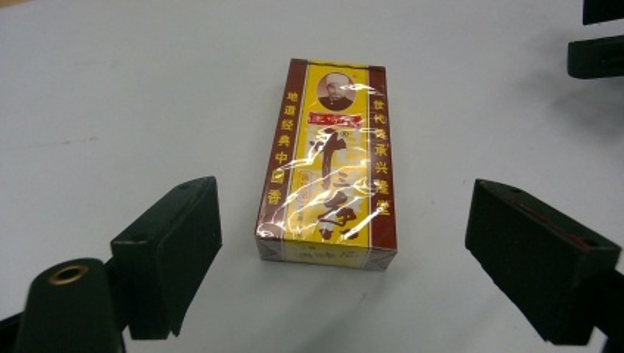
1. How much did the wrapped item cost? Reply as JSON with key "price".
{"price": "can't tell from the photo"}
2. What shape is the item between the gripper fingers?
A flat rectangular box
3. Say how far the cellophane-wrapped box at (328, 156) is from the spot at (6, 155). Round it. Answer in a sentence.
The spot at (6, 155) lies at a distance from the cellophane-wrapped box at (328, 156) of about 18 centimetres.
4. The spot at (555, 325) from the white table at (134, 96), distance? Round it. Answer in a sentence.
The estimated distance from the white table at (134, 96) to the spot at (555, 325) is 23 centimetres.
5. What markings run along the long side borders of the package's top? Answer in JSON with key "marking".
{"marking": "yellow Chinese characters"}
